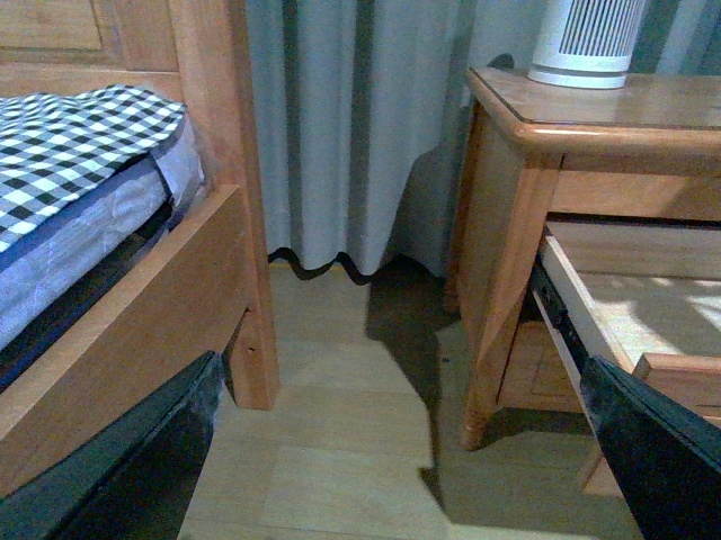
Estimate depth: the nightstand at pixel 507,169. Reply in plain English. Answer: From where the picture was taken, the nightstand at pixel 507,169 is about 49.2 centimeters away.
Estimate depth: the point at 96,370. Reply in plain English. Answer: From where the picture was taken, the point at 96,370 is about 27.5 centimeters away.
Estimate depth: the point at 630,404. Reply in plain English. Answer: From where the picture was taken, the point at 630,404 is about 8.4 centimeters away.
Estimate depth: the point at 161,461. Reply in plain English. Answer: From where the picture was taken, the point at 161,461 is about 7.7 centimeters away.
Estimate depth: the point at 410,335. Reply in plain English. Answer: From where the picture was taken, the point at 410,335 is about 89.2 centimeters away.
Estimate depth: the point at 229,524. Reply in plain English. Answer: From where the picture was taken, the point at 229,524 is about 56.5 centimeters away.
